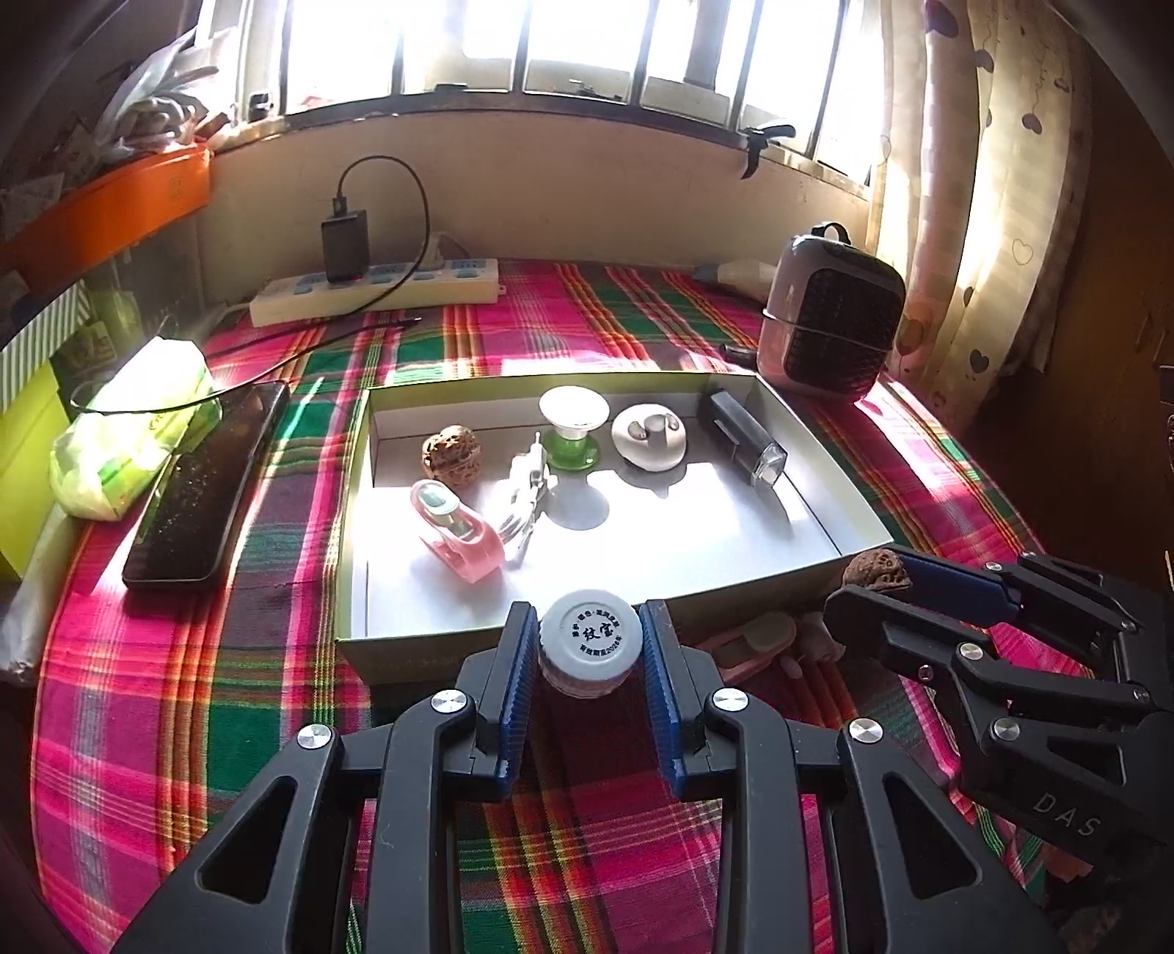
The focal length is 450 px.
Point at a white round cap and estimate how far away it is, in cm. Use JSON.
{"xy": [588, 637], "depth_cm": 11.2}
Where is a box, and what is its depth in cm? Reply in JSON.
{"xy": [711, 544], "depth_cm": 21.6}
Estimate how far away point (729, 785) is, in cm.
6.5
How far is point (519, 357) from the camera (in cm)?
31.9
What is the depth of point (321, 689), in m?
0.14
